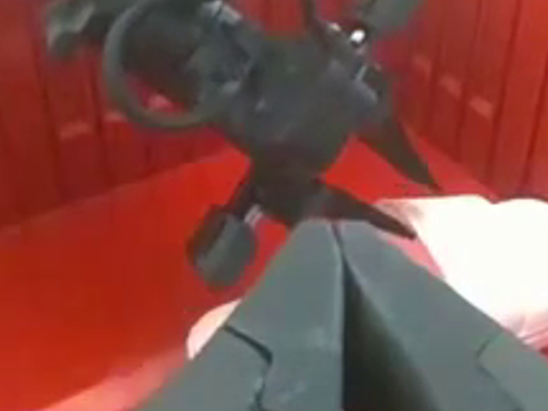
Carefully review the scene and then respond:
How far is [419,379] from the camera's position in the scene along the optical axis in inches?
2.81

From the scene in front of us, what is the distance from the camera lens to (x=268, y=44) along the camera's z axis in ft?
1.28

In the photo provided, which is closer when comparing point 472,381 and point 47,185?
point 472,381

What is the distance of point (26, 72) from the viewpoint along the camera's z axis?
50.6 centimetres

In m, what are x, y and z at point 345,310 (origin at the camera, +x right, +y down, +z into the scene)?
(0.007, 0.010, 0.085)

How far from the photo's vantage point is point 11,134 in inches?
20.55

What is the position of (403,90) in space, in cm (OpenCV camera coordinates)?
(10.1, -9.0, 64.1)

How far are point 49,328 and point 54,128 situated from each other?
12.9 cm

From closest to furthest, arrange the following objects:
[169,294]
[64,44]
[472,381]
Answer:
[472,381] → [64,44] → [169,294]

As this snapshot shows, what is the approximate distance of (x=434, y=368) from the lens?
70mm

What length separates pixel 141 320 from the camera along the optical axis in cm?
50.5

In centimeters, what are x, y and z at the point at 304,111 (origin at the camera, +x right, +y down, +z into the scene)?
(1.4, -4.3, 37.2)

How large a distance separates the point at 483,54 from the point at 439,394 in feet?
1.68

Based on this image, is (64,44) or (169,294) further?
(169,294)

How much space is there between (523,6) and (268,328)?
47.2 centimetres

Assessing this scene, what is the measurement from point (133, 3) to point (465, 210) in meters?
0.23

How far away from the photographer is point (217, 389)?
0.211ft

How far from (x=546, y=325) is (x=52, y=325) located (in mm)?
281

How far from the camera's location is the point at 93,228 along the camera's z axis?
56.3 cm

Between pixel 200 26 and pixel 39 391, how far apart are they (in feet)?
0.72

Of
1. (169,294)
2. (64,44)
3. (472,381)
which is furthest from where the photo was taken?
(169,294)

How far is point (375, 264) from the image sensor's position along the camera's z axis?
0.301 feet
